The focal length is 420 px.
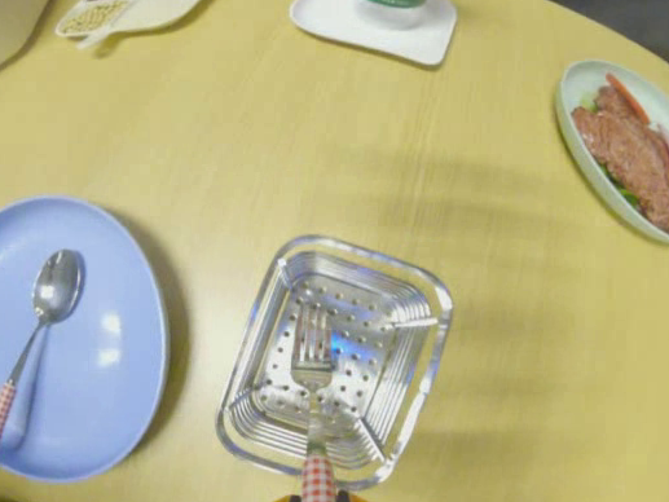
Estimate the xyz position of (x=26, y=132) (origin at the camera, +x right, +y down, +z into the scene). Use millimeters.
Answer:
(-263, -139, 288)

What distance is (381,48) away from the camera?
31.7 centimetres

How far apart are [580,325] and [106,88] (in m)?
0.437

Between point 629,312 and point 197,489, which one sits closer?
point 197,489

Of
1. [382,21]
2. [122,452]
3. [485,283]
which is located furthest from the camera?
[382,21]

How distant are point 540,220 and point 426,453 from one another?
0.209 m

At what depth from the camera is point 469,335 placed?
26.6 centimetres

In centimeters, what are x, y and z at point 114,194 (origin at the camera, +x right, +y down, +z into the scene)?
(-15.6, -5.4, 27.7)

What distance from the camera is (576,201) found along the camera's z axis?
11.84 inches

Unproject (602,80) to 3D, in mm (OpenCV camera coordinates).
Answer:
(254, -208, 320)

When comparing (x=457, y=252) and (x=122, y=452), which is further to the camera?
(x=457, y=252)

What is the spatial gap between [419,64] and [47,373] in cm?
39.6

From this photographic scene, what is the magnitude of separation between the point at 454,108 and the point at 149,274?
263 mm

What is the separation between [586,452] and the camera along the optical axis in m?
0.248

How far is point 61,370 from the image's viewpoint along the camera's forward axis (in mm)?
238

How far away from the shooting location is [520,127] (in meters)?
0.314

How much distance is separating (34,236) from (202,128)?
0.152m

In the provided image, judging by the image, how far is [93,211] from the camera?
24.3 cm

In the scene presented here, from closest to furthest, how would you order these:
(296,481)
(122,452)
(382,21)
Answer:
1. (122,452)
2. (296,481)
3. (382,21)

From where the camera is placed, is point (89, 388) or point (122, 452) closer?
point (122, 452)

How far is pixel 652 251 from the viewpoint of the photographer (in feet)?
0.973

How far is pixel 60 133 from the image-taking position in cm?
28.9

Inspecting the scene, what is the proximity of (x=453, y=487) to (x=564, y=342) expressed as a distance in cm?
14.4
